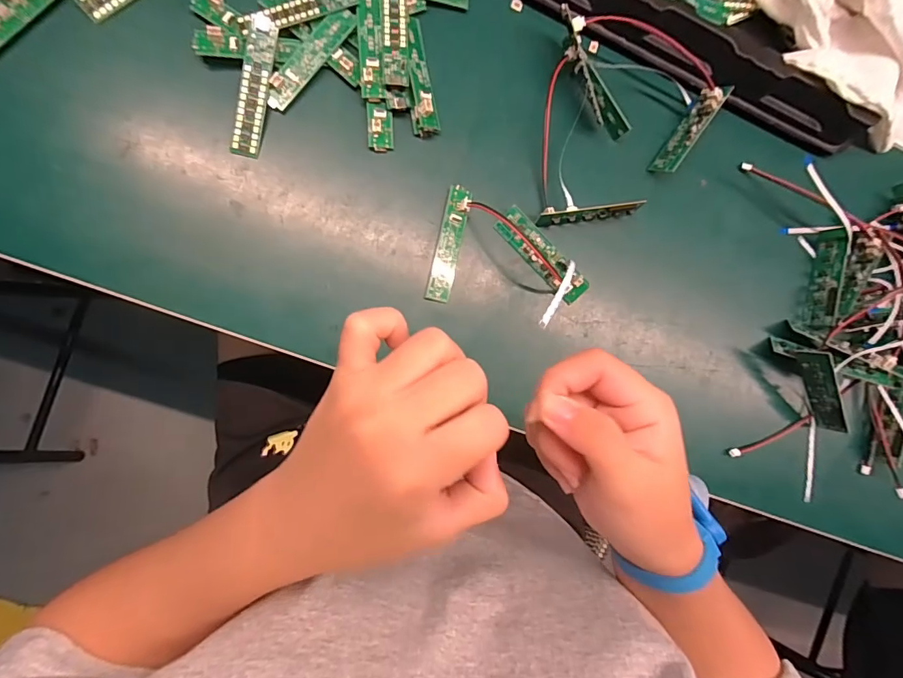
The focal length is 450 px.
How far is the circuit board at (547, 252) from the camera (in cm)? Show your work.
Edges: (505, 212), (582, 294)
Physical span ≈ 8.4 cm
Apparent span = √((582 - 505)² + (294 - 212)²) = 112 px
Distance from the camera = focal length × physical span / apparent span = 450 × 8.4 / 112 = 33.8 cm
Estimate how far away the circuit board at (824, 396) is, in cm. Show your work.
Edges: (812, 350), (830, 430)
Physical span ≈ 6.4 cm
Apparent span = √((830 - 812)² + (430 - 350)²) = 82 px
Distance from the camera = focal length × physical span / apparent span = 450 × 6.4 / 82 = 35.1 cm
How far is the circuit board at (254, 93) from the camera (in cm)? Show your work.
Edges: (265, 14), (245, 156)
Physical span ≈ 9.6 cm
Apparent span = √((265 - 245)² + (156 - 14)²) = 143 px
Distance from the camera = focal length × physical span / apparent span = 450 × 9.6 / 143 = 30.2 cm
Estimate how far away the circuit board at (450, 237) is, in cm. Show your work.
Edges: (462, 186), (436, 301)
Physical span ≈ 8.6 cm
Apparent span = √((462 - 436)² + (301 - 186)²) = 118 px
Distance from the camera = focal length × physical span / apparent span = 450 × 8.6 / 118 = 32.8 cm
